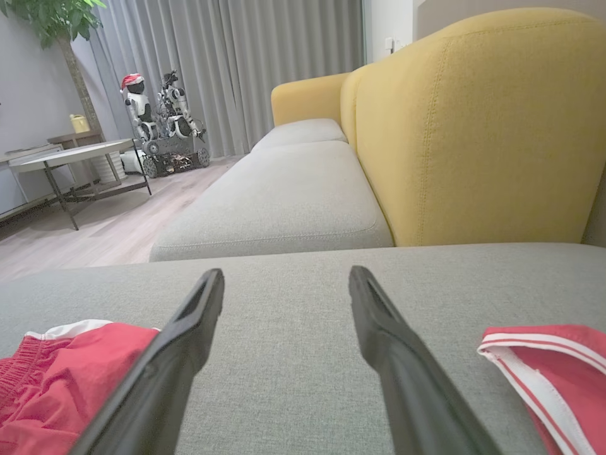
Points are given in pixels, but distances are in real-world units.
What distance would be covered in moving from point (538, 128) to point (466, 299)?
1.041 ft

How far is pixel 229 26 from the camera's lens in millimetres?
3372

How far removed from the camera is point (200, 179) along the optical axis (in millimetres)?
2847

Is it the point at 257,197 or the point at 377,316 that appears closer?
the point at 377,316

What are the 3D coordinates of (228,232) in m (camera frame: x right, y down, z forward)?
(-0.166, 0.011, 0.683)

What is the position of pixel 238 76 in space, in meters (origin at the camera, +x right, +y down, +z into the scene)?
(-0.724, -1.679, 3.546)

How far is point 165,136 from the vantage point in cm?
330.6

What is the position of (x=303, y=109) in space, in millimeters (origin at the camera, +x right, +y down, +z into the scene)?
(-2, -1035, 2824)

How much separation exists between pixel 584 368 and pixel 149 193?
278.1cm

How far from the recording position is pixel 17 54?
2.501 meters

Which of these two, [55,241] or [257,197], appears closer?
[257,197]

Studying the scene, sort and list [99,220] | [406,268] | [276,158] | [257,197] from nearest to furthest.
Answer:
1. [406,268]
2. [257,197]
3. [276,158]
4. [99,220]

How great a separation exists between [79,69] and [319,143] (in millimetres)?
3103

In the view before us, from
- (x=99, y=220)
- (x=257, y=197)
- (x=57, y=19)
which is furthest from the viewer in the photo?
(x=57, y=19)

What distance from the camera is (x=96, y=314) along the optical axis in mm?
375

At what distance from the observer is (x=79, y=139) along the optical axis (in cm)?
266.1

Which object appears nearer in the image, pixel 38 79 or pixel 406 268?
pixel 406 268

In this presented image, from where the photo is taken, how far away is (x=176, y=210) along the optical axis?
2043 mm

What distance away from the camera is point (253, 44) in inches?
135.07

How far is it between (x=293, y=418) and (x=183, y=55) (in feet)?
13.331

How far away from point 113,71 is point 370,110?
3.753m

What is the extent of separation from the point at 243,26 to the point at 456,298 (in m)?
3.813

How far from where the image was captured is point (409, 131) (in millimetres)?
564
